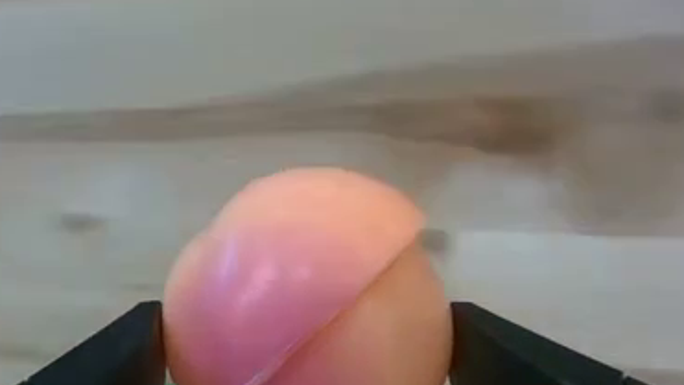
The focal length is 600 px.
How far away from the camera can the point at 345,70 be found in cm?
20.5

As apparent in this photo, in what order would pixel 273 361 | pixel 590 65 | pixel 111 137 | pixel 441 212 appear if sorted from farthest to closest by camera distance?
pixel 111 137
pixel 441 212
pixel 590 65
pixel 273 361

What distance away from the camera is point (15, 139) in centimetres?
24.6

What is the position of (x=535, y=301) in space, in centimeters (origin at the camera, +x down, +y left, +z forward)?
(3.6, -6.4, 20.8)

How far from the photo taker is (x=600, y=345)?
206 mm

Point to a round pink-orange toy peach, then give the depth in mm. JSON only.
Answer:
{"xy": [306, 325], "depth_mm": 86}

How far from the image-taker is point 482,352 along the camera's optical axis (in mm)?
96

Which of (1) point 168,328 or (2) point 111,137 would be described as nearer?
(1) point 168,328

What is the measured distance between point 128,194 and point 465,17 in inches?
5.62

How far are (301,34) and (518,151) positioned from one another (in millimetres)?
80

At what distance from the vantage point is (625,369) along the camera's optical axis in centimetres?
20.6

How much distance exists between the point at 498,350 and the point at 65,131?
207 millimetres

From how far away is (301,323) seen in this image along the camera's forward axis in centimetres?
8.6

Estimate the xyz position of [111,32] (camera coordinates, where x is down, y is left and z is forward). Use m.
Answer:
(-0.061, 0.087, 0.223)

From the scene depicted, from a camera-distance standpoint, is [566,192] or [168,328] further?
[566,192]

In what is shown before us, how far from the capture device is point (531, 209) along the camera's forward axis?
0.20m

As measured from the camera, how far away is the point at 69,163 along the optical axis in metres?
0.24

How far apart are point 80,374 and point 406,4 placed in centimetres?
15.8
